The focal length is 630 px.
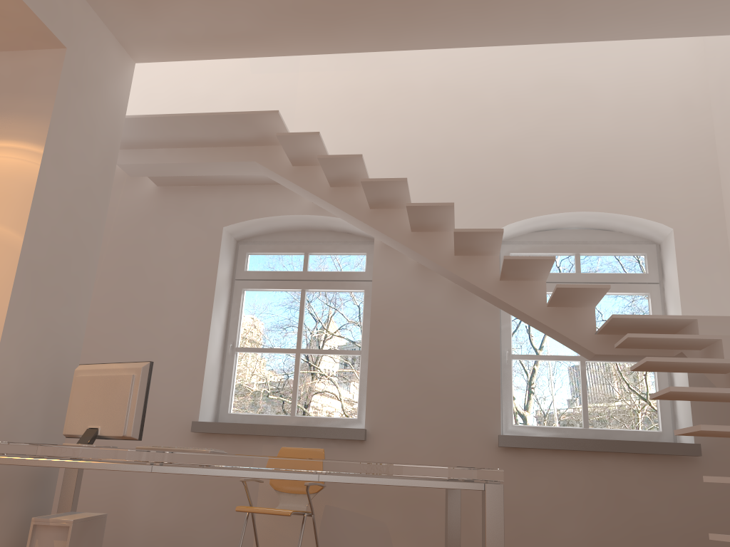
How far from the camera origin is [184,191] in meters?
5.53

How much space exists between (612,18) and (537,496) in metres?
3.15

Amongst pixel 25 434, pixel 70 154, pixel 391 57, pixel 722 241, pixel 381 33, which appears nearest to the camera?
pixel 25 434

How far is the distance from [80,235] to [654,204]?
13.5 feet

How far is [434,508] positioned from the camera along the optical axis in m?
4.46

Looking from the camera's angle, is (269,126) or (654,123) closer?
(269,126)

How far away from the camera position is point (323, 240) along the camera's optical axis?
5.58m

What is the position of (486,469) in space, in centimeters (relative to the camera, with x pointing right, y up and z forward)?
(51, -82, 265)

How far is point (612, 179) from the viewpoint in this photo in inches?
197

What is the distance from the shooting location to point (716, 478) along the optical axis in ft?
7.15

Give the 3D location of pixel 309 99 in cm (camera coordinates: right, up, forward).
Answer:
(-49, 155, 564)

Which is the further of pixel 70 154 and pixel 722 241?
pixel 722 241

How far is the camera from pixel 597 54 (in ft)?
17.6

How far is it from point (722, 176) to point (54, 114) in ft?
15.3

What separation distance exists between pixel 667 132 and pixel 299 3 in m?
3.11

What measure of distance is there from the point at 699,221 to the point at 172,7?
13.2 feet

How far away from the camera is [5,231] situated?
3.39 meters

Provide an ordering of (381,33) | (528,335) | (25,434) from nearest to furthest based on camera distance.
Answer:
(25,434)
(381,33)
(528,335)

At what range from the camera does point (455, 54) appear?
219 inches

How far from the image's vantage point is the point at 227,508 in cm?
466

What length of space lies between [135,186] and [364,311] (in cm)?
234

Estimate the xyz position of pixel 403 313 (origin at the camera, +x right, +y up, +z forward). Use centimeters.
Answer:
(30, -31, 492)

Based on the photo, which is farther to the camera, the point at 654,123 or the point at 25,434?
the point at 654,123
